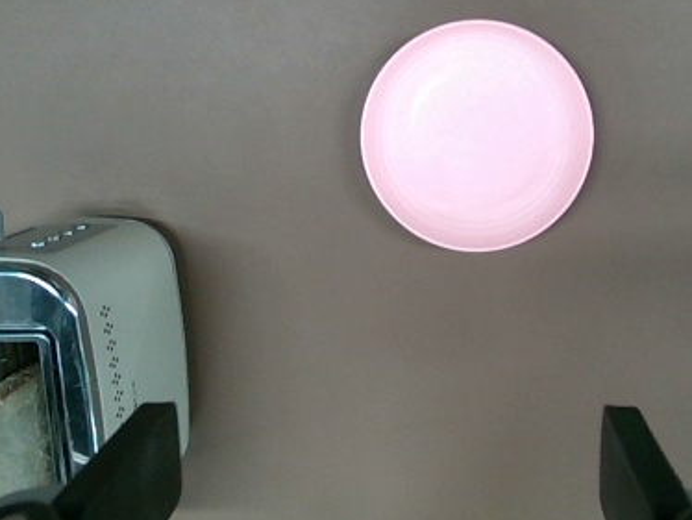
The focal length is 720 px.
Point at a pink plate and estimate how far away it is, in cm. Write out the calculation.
Location: (480, 136)
Edges: (359, 136), (594, 136)
Span in pixels = 594 - 359 = 235 px
Real span ≈ 20.3 cm
Distance from the camera = focal length × real span / span in pixels = 720 × 20.3 / 235 = 62.2 cm
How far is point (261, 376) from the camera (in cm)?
67.7
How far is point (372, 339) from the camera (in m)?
0.667
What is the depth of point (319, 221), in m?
0.655
